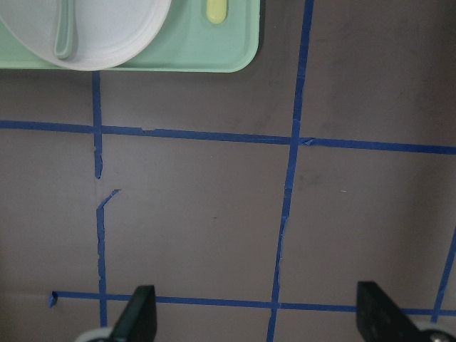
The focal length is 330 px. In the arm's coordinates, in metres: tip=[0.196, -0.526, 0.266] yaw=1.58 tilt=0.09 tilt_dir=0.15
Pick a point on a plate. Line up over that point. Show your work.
Plate: at (115, 28)
Spot straight below the gripper: (237, 176)
Gap right in the image ≈ -0.137 m
Gap up in the image ≈ 0.179 m
Image right, in the arm's axes = (cos(yaw), sin(yaw)) = (cos(1.58), sin(1.58)) = (-0.009, 1.000)
Image up, in the arm's axes = (-sin(yaw), cos(yaw)) = (-1.000, -0.009)
Move = gap right × image right + gap up × image up = -0.137 × (-0.009, 1.000) + 0.179 × (-1.000, -0.009) = (-0.178, -0.139) m
Goal = tip + move = (0.196, -0.526) + (-0.178, -0.139) = (0.018, -0.665) m
Distance to move = √((-0.178)² + (-0.139)²) = 0.226 m
Lined up already (within 0.02 m)? 0.226 ≥ 0.02, so no
